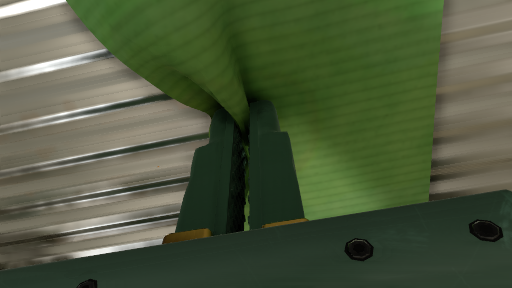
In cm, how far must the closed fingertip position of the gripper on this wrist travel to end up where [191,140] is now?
3.0

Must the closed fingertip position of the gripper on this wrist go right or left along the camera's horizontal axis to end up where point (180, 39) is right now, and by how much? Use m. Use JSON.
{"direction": "left", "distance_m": 0.021}

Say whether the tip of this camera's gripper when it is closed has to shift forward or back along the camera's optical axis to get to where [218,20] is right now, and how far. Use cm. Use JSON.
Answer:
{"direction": "back", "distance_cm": 3.3}

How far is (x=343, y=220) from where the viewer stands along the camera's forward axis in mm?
64

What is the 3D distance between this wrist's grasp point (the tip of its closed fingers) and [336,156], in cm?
4.6

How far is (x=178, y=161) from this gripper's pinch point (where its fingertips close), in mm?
42

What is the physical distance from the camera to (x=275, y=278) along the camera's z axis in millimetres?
57

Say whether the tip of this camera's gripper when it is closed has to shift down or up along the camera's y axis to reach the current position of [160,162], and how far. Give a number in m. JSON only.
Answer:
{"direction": "down", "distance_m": 0.018}

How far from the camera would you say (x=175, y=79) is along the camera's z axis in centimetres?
13.9

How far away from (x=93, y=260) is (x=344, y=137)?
118 millimetres

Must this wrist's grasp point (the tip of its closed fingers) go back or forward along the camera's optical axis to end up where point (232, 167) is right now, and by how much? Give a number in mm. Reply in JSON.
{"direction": "back", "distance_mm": 40}

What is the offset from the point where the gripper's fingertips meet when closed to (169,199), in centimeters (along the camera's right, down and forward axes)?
(-4.2, 3.9, 2.9)

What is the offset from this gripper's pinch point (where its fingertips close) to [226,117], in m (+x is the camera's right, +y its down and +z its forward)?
(-0.008, -0.002, -0.014)

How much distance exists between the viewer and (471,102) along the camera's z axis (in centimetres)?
15.4

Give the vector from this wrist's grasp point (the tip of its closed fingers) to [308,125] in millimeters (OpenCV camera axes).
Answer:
(28, 1, 2)

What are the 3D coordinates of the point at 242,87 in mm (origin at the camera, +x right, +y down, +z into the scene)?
(-5, -22, 135)

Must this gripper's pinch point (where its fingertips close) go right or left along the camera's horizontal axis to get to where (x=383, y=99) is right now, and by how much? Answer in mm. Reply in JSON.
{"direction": "right", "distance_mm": 59}

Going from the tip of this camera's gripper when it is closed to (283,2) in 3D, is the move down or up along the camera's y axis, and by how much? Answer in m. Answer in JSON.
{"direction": "up", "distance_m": 0.043}

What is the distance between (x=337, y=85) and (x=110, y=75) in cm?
9.7

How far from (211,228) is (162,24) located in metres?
0.066
